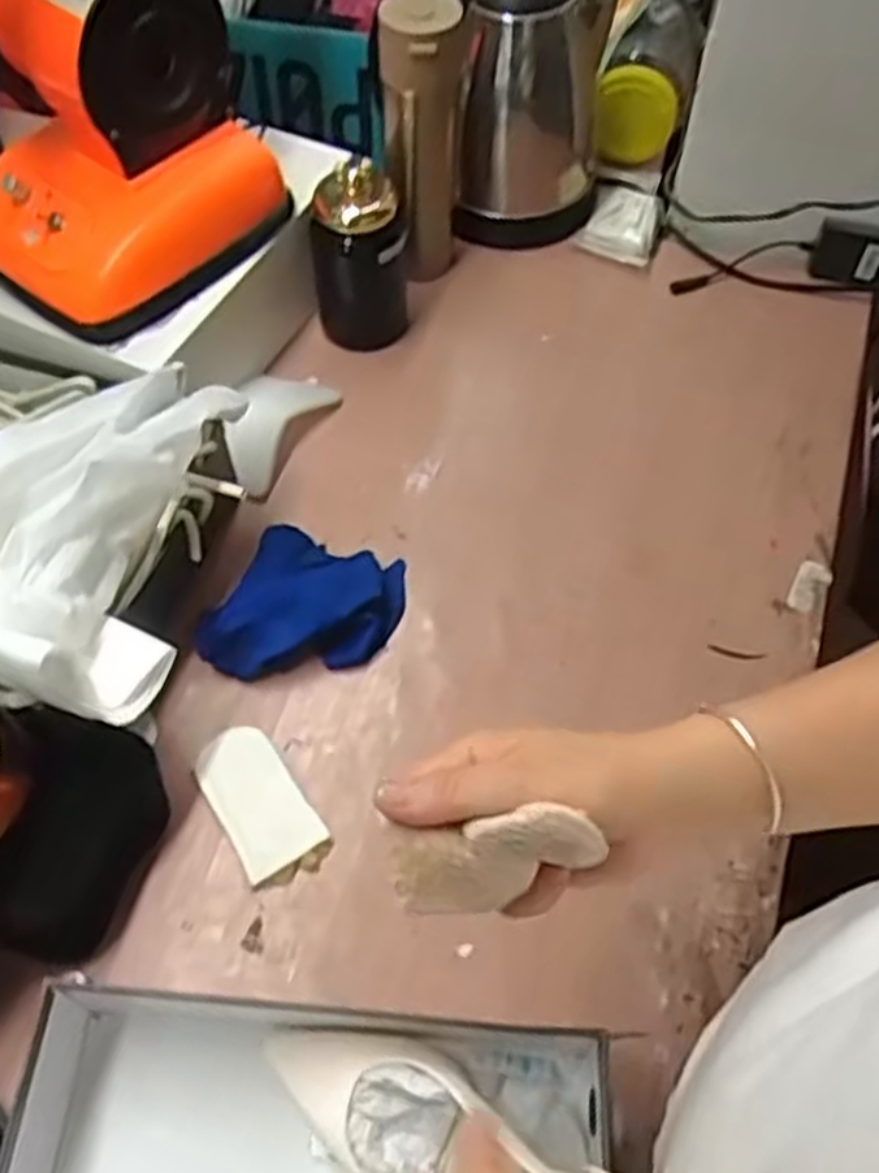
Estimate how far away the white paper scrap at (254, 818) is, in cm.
65.0
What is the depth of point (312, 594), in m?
0.698
